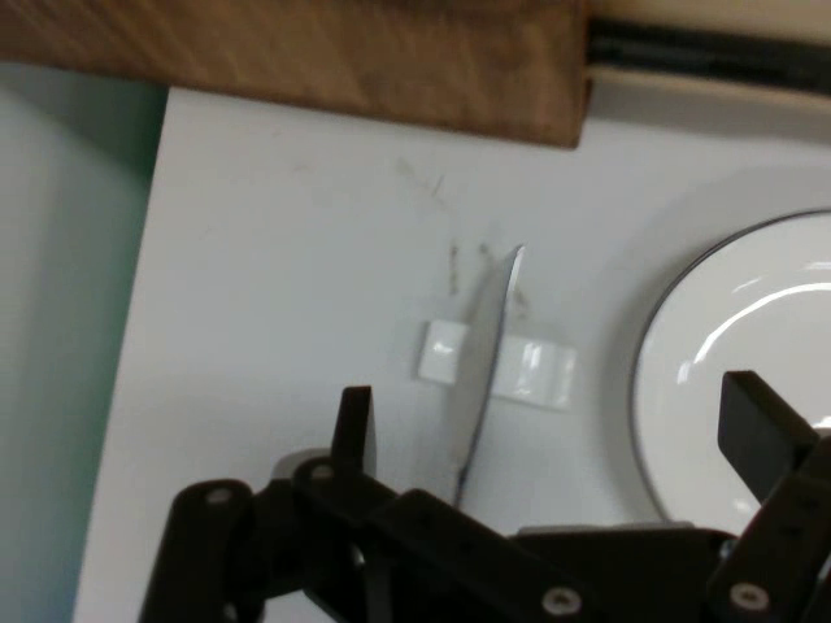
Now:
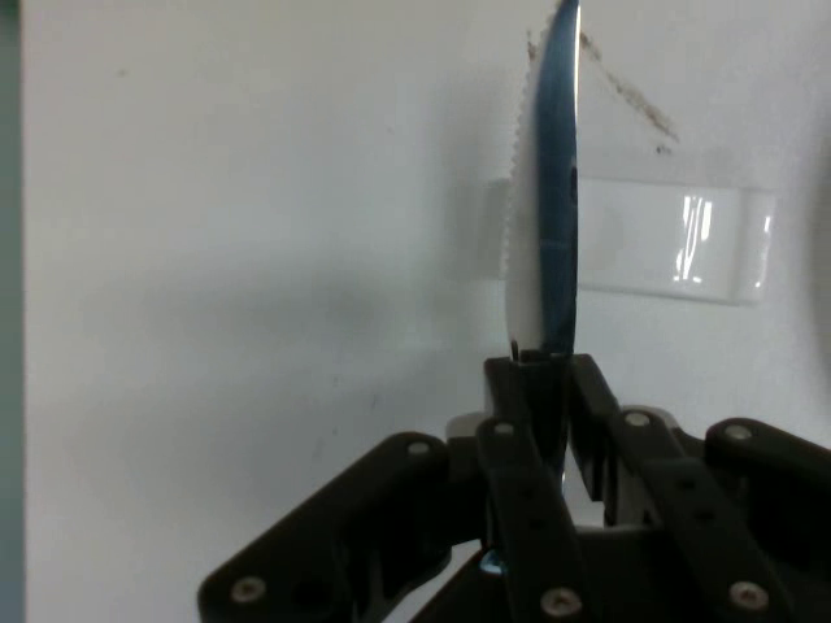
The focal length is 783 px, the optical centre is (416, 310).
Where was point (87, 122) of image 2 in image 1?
[183, 254]
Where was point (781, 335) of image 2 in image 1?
[579, 433]
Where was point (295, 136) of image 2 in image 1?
[309, 279]
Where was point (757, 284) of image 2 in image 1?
[562, 398]
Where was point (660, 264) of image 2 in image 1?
[509, 380]
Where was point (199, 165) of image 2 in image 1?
[247, 289]
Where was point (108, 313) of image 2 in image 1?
[174, 373]
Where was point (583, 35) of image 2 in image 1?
[485, 244]
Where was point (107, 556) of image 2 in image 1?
[143, 532]
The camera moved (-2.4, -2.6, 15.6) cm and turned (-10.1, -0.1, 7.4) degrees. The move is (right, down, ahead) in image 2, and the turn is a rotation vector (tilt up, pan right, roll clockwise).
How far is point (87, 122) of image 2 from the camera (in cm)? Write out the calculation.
In image 1: (183, 254)
Lens distortion: small
Corrected for the turn = (183, 254) rotated by (10.1, 0.1, -7.4) degrees = (164, 144)
Parallax in x = 164 - 87 = 77 px
Pixels from centre = 164 - 416 = -252 px
Depth = (focal length · move right - pixels from centre · move ahead) / parallax = (783 · (-2.4) - (-252) · 15.6) / 77 = (-1879.2 - (-3931.2)) / 77 = 2052 / 77 = 26.6 cm
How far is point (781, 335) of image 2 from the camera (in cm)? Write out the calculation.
In image 1: (579, 433)
Lens distortion: small
Corrected for the turn = (579, 433) rotated by (10.1, 0.1, -7.4) degrees = (584, 273)
Parallax in x = 584 - 781 = -197 px
Pixels from centre = 584 - 416 = 168 px
Depth = (focal length · move right - pixels from centre · move ahead) / parallax = (783 · (-2.4) - 168 · 15.6) / (-197) = (-1879.2 - 2620.8) / (-197) = -4500 / (-197) = 22.8 cm
